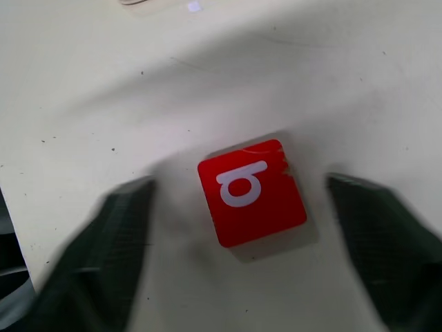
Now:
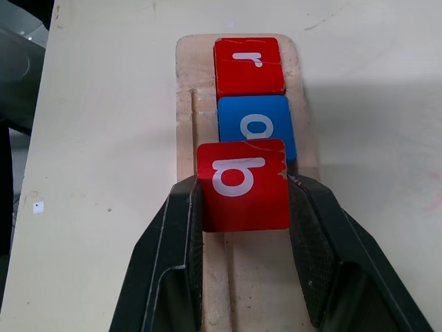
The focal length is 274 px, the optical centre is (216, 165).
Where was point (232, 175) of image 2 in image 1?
moved
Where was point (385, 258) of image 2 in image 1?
on the gripper
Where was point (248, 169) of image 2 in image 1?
moved
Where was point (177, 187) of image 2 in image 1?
on the gripper
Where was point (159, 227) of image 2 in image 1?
on the gripper
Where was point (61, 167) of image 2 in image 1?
out of view
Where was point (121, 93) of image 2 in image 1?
out of view
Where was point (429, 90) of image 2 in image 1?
out of view
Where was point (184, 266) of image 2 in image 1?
on the gripper
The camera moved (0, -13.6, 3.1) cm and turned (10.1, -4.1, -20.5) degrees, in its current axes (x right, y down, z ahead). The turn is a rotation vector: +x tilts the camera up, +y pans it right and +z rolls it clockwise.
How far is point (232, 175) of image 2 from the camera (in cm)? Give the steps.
Same point in image 1: it moved, so can't triangulate
Depth ≈ 9.6 cm
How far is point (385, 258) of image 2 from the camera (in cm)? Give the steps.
Same point in image 1: it moves with the camera, so can't triangulate
Depth ≈ 6.1 cm
